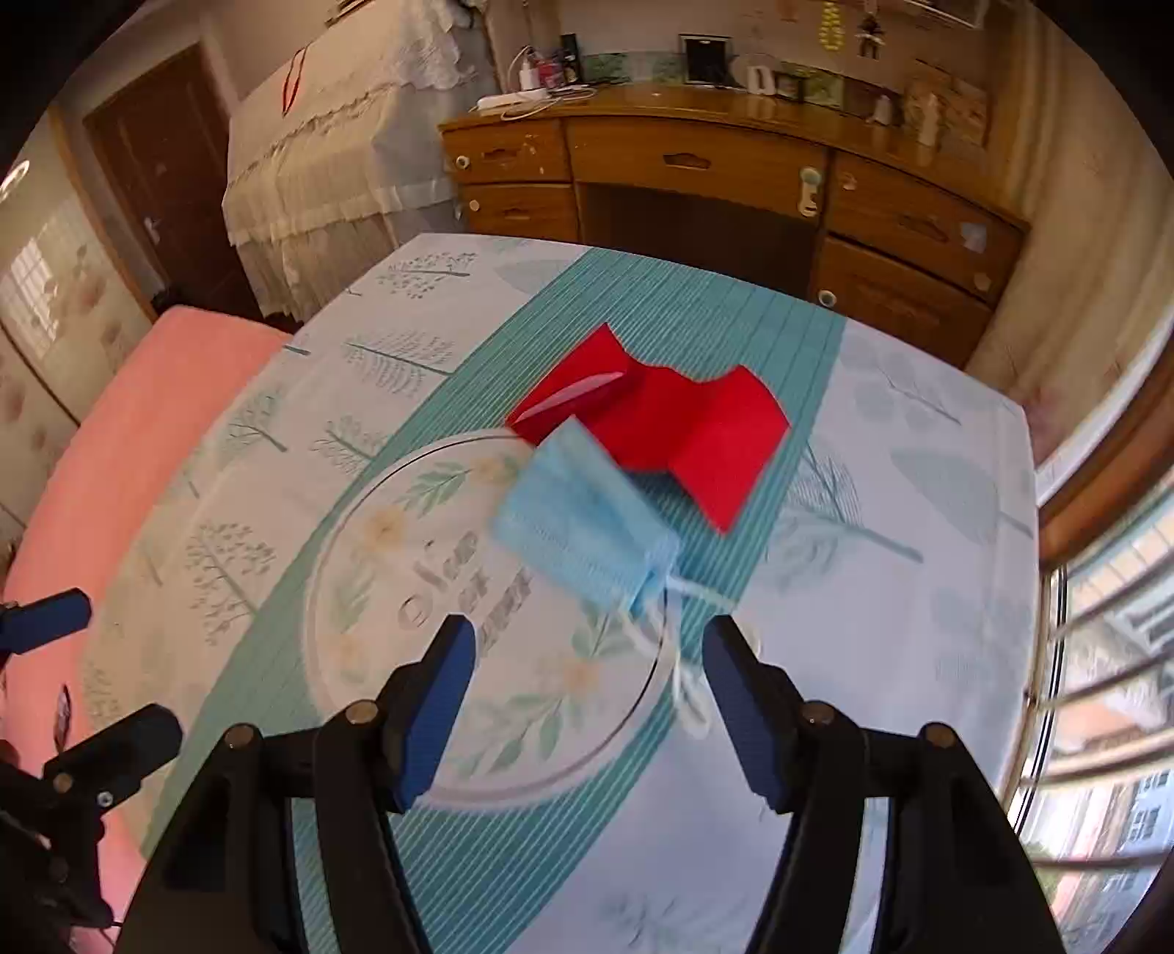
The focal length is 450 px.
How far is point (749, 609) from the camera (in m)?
0.191
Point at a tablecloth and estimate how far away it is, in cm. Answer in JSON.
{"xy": [881, 661], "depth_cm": 16.7}
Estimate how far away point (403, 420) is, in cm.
27.9
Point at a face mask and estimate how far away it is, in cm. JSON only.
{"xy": [584, 525], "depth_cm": 19.9}
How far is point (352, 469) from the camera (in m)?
0.264
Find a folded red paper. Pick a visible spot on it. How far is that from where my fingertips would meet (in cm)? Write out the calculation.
Where the fingertips would meet: at (592, 628), depth ≈ 12.9 cm
Folded red paper: at (683, 430), depth ≈ 21.6 cm
Forward = object depth − fingertip depth = 21.6 − 12.9 = 8.7 cm
Right of the fingertips ≈ 4.6 cm
Down from the fingertips ≈ -7.3 cm
Straight-line distance = √(forward² + right² + down²) = √(8.7² + 4.6² + (-7.3)²) = 12.3 cm
